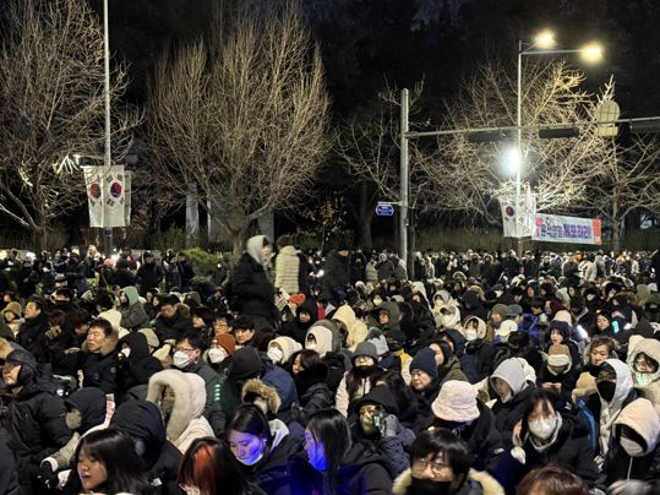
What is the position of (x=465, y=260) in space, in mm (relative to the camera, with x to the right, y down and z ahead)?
(4717, 445, 41703)

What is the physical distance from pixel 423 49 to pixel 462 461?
61.2 m

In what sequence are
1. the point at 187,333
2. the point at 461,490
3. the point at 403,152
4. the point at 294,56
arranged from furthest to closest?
1. the point at 294,56
2. the point at 403,152
3. the point at 187,333
4. the point at 461,490

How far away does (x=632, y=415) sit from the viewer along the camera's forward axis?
7931mm

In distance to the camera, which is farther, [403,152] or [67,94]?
[67,94]

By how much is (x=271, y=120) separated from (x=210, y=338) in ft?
88.7

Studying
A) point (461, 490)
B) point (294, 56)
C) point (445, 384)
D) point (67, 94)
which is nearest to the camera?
point (461, 490)

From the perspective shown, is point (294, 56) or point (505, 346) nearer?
point (505, 346)

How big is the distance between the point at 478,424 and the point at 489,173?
128 ft

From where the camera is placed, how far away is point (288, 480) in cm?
717

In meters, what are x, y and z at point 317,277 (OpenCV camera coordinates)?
(-0.29, 0.72, 28.85)

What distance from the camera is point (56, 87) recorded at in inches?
1376

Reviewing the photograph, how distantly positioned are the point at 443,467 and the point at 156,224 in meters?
42.6

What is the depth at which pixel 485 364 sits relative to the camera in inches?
533

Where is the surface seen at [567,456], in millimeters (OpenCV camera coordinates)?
(1657, 1457, 8336)

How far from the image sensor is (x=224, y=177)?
41.4 meters

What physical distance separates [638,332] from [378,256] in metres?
26.9

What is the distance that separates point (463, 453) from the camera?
5.65 meters

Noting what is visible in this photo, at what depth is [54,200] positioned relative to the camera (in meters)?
37.0

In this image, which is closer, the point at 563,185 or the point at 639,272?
the point at 639,272

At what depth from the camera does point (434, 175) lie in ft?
160

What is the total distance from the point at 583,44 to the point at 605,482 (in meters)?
58.6

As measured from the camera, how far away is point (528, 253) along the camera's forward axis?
46.3 m
